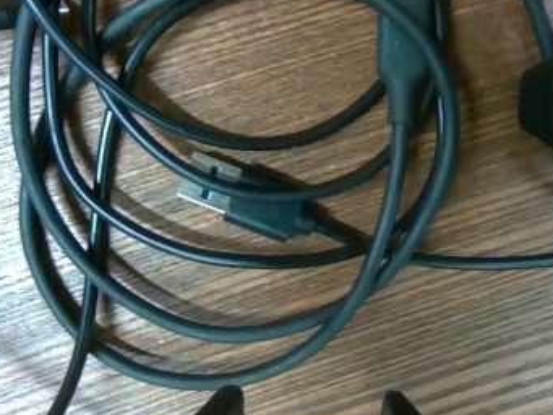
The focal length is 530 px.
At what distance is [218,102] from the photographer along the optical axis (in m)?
0.135

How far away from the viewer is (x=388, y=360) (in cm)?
14.2

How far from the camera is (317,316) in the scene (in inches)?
5.39

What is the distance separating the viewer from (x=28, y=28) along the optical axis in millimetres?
125

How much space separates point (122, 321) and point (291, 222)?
0.052 meters

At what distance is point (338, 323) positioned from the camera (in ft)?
0.431

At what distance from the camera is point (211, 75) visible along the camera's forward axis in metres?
0.134

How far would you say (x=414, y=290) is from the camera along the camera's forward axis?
14.1 cm

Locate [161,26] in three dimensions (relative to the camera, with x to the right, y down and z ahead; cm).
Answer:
(-2.7, -4.3, 13.1)

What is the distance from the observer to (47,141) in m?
0.135

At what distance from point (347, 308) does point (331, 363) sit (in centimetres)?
2.2

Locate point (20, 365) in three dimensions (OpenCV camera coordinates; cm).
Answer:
(-6.6, 4.1, 14.1)

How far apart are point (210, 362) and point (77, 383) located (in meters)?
0.034

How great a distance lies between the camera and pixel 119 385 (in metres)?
0.142

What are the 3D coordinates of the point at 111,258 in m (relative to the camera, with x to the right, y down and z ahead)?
(-0.042, 0.013, 0.138)

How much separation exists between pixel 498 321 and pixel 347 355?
4.4cm

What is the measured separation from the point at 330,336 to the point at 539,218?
0.217 feet

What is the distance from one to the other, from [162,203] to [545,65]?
0.100 meters
